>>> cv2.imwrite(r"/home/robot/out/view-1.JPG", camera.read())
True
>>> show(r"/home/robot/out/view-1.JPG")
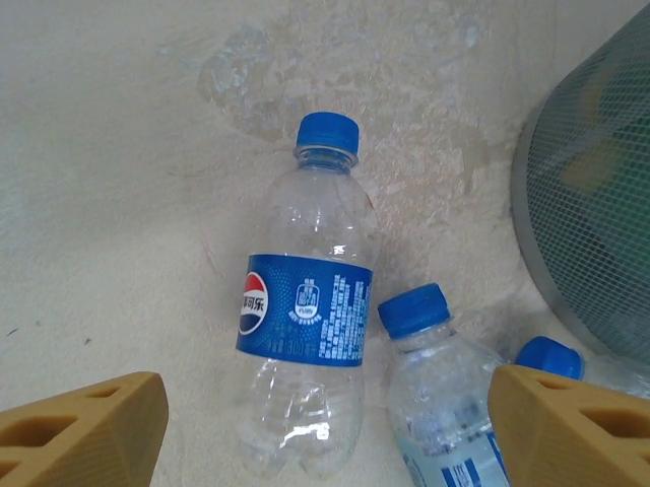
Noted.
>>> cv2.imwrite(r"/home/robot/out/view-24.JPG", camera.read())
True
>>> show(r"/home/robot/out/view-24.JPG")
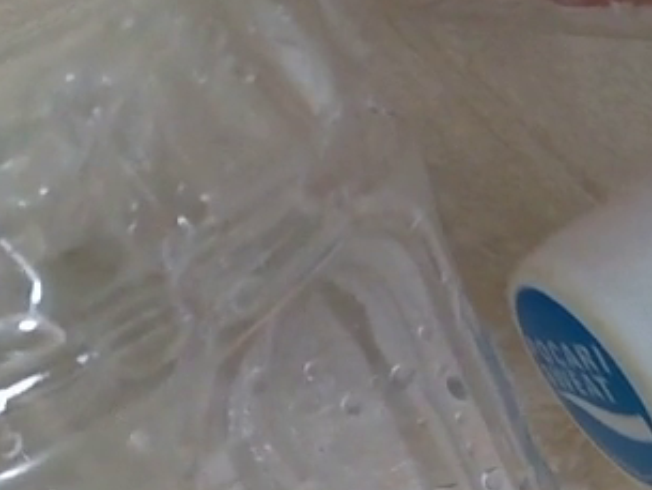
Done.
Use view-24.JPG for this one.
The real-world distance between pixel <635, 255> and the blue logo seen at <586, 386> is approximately 0.015 meters.
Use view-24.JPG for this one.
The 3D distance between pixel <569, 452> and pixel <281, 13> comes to 0.081 meters.
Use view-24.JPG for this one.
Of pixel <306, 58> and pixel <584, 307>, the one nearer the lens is pixel <584, 307>.
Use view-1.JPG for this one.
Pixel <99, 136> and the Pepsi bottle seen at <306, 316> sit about 0.156 meters from each other.
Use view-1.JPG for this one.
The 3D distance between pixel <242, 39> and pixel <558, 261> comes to 0.222 meters.
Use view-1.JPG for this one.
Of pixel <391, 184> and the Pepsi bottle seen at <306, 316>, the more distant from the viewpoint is pixel <391, 184>.
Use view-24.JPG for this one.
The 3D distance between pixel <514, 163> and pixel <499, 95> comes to 0.010 meters.
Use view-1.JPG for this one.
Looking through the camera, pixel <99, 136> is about 0.215 meters away.
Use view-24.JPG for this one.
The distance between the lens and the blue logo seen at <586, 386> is 0.086 meters.
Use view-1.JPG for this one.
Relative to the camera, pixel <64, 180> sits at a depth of 0.208 meters.
